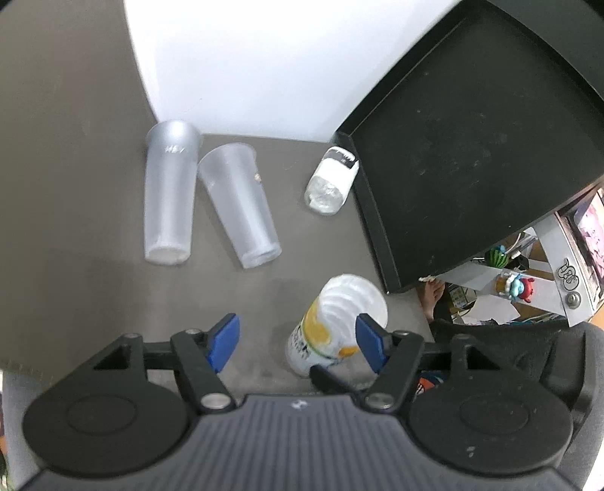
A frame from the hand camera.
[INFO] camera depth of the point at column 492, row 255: 0.331 m
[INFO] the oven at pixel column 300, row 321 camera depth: oven not found
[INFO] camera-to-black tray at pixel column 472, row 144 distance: 0.311 m
